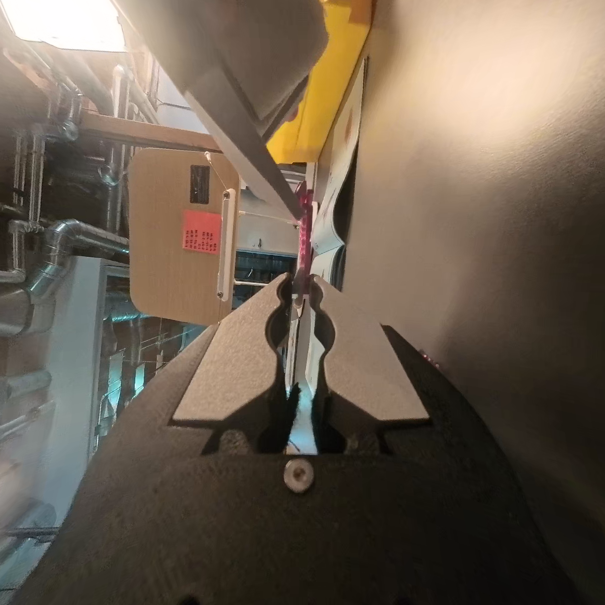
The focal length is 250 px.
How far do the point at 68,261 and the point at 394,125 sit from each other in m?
3.23

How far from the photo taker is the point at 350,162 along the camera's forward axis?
0.26m

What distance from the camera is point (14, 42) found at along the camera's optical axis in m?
1.98

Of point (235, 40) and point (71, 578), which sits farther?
point (235, 40)

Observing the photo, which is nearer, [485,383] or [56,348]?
[485,383]

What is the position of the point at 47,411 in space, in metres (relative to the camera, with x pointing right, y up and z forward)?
(-2.460, -1.048, 2.451)

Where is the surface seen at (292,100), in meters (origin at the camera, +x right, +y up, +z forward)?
(-0.005, 0.104, 0.130)

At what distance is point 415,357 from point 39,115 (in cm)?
370.7

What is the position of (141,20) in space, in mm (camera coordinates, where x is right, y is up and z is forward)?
(-46, 82, 73)

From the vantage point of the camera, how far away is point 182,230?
1.695ft

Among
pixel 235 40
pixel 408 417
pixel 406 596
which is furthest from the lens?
pixel 235 40

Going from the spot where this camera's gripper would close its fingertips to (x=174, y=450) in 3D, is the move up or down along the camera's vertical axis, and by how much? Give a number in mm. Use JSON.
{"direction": "down", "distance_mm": 49}

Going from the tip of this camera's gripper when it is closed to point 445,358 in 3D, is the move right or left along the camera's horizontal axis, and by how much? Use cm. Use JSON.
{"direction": "right", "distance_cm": 6.3}

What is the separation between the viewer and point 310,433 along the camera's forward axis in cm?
32.5

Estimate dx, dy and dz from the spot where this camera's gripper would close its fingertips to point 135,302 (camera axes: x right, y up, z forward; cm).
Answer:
(-36.9, -1.5, 41.0)

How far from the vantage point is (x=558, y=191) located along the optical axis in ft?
0.24

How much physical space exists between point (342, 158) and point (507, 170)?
26.2cm

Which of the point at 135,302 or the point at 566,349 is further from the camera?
the point at 135,302

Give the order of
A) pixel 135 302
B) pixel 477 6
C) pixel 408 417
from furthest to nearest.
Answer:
1. pixel 135 302
2. pixel 477 6
3. pixel 408 417

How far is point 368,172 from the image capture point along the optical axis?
0.22 meters

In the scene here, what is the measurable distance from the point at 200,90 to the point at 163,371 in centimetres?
9.3

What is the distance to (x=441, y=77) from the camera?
133mm

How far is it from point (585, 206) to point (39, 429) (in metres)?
3.89

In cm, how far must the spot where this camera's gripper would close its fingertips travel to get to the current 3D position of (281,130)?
36.2

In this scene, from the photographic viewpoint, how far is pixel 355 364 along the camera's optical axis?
0.08 m

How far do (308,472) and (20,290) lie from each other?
3.26 metres

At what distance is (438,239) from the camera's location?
0.406ft
